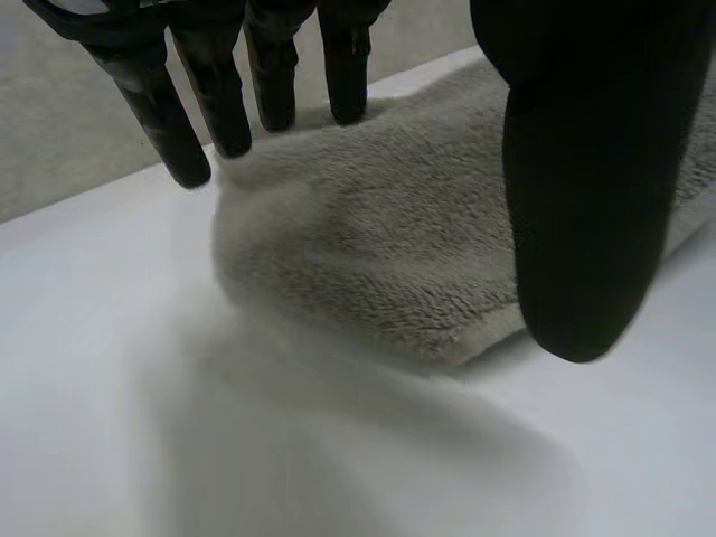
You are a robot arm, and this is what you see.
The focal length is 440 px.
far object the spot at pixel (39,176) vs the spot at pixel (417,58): spot at pixel (417,58)
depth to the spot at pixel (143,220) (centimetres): 37
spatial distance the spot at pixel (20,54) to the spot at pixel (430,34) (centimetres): 66
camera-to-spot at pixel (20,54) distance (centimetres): 50
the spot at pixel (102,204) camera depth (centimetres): 50
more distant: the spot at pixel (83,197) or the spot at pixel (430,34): spot at pixel (430,34)
